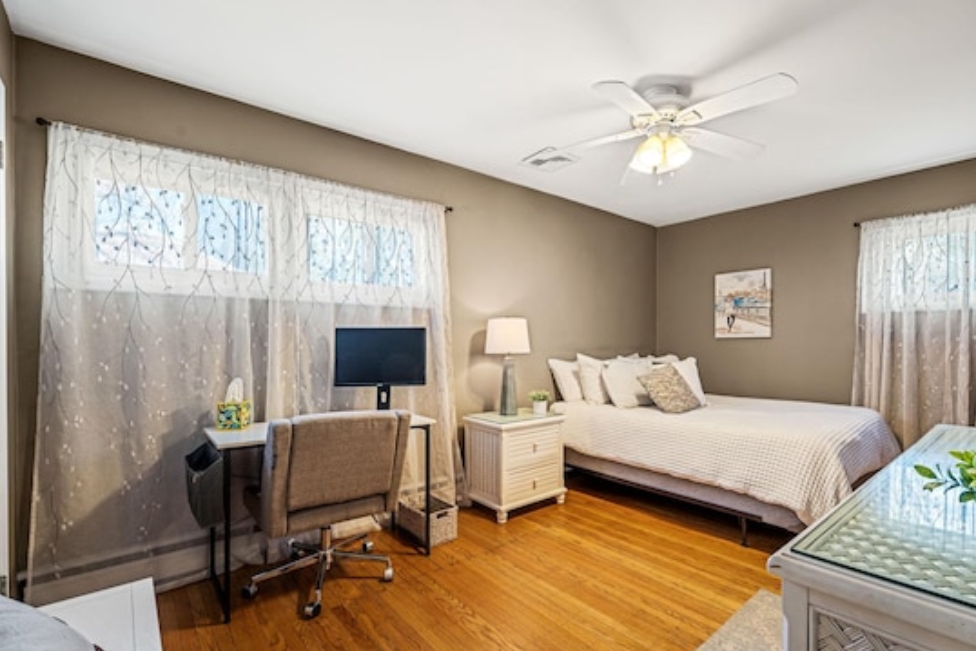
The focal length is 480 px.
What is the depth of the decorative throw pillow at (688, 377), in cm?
385.9
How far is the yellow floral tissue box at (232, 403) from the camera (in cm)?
243.0
